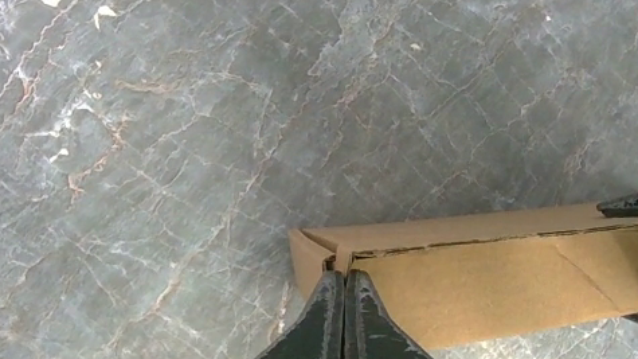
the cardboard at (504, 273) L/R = Right.
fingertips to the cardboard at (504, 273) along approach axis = 0.5 in.
